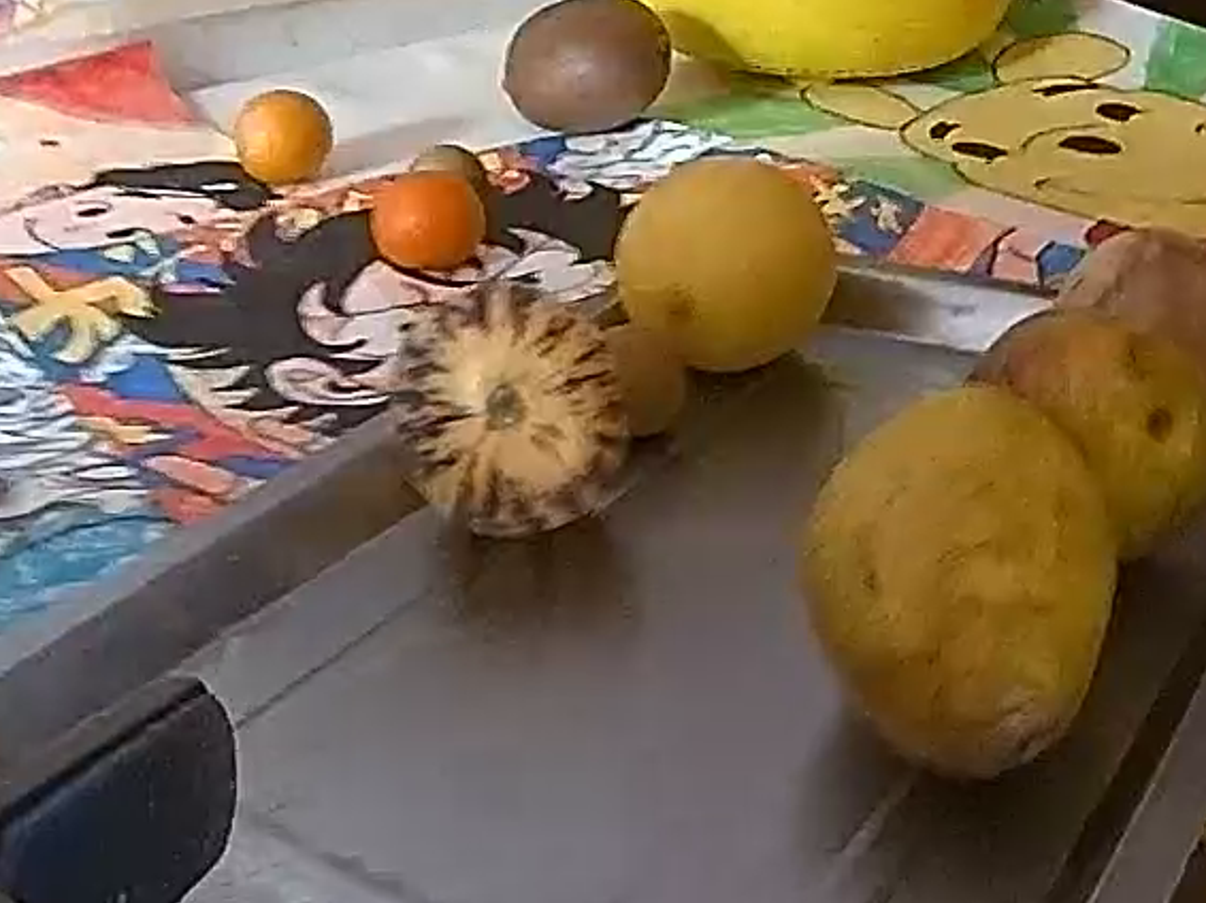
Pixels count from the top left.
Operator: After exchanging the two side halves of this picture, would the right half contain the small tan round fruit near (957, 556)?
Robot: No.
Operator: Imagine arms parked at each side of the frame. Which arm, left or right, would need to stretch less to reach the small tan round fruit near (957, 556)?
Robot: Right.
